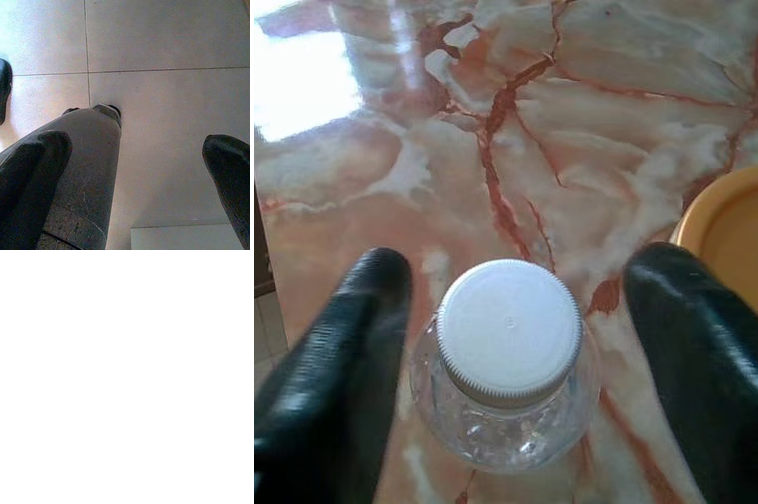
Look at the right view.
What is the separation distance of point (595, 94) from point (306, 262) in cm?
21.9

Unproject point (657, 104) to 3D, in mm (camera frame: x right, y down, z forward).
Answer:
(104, -102, 295)

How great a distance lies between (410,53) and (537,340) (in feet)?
0.98

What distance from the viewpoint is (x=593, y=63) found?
31.3 centimetres

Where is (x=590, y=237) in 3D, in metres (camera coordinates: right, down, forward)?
(0.048, -0.008, 0.242)

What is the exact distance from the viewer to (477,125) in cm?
28.1

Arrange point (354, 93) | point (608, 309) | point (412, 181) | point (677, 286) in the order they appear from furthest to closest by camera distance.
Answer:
point (354, 93) → point (412, 181) → point (608, 309) → point (677, 286)

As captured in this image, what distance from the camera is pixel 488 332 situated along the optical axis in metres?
0.08

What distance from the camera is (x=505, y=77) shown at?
304mm

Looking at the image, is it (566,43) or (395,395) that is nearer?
(395,395)

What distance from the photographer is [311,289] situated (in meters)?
0.22

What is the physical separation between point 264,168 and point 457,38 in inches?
6.76

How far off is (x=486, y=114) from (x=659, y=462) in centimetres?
22.5

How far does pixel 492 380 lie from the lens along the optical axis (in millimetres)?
75

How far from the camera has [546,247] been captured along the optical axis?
0.24 metres

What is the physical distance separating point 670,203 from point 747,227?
7.0 cm

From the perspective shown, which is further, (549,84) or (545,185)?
(549,84)

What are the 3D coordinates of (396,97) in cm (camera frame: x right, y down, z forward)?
(-7.7, -10.8, 29.2)

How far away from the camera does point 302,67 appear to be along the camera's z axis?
1.004 feet

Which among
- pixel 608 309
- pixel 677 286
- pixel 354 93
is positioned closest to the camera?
pixel 677 286

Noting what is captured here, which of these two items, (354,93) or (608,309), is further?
(354,93)

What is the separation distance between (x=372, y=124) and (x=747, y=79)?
0.877 ft

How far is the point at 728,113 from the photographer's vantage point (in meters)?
0.29
